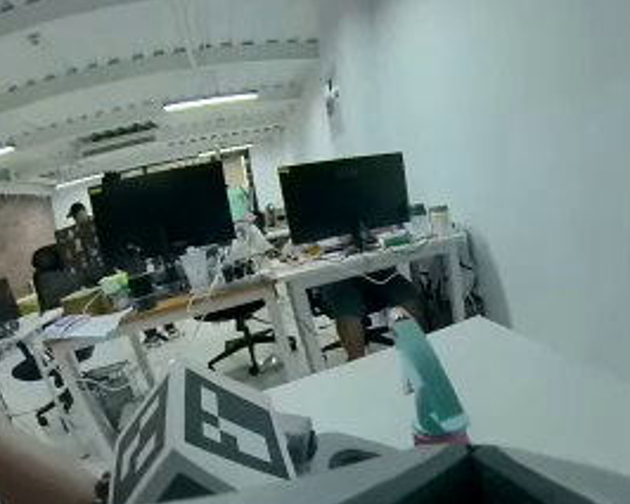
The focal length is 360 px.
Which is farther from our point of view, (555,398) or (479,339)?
(479,339)

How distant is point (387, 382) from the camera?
49.8cm

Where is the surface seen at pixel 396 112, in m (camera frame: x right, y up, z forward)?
(0.467, 0.893, 2.180)

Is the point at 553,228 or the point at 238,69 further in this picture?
the point at 238,69

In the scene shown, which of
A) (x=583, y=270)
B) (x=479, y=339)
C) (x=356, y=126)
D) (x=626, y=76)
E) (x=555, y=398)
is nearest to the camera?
(x=555, y=398)

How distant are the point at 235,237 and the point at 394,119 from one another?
1.275m

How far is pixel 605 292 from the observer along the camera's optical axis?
0.899 m

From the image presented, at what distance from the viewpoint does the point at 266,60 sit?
12.205 feet

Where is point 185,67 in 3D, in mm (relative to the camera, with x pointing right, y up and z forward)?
(-1397, 1806, 3650)

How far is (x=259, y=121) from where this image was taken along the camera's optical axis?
4.868 metres

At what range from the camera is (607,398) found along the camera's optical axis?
0.300 m

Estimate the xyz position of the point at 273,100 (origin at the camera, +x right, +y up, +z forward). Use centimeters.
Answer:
(-61.9, 194.6, 476.8)

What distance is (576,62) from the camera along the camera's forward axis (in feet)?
2.747

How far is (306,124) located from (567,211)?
3.764 m

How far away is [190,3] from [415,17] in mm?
2028

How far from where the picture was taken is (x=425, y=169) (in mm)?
1964

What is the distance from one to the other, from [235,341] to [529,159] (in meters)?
2.122

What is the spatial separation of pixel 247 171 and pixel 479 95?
12.863 feet

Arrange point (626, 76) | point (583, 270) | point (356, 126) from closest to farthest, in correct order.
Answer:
1. point (626, 76)
2. point (583, 270)
3. point (356, 126)

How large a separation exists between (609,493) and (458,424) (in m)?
0.100

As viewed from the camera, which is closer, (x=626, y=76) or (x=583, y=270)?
(x=626, y=76)

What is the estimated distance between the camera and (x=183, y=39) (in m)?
3.401

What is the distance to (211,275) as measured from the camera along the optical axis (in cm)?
152.3
